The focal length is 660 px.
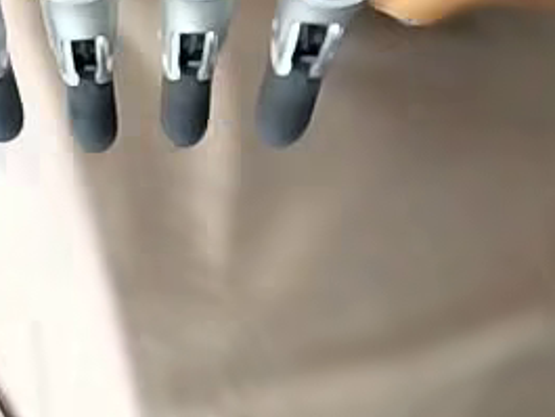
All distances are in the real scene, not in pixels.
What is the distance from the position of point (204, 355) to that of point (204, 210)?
76 millimetres

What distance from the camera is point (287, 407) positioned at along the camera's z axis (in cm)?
36.0

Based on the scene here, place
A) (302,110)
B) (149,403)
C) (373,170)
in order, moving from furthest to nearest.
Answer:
1. (373,170)
2. (149,403)
3. (302,110)

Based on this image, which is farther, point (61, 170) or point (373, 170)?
point (373, 170)

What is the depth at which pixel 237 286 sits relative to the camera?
357mm

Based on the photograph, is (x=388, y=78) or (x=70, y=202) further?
(x=388, y=78)

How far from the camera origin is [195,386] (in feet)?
1.089

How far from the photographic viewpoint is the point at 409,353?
414mm

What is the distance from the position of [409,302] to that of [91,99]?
0.296m

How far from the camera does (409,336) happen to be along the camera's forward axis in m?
0.415

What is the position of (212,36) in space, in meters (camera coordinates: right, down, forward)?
(-0.015, -0.039, 0.156)

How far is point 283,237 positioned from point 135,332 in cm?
10.3

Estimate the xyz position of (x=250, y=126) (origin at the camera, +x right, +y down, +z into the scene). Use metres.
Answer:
(-0.016, -0.045, 0.377)

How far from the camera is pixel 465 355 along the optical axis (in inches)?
17.28

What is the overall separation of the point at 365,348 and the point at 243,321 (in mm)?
80

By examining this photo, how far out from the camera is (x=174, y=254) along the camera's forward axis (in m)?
0.340

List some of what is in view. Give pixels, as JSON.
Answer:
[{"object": "beige bed skirt", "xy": [392, 348]}]

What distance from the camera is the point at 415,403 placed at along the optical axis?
0.410m
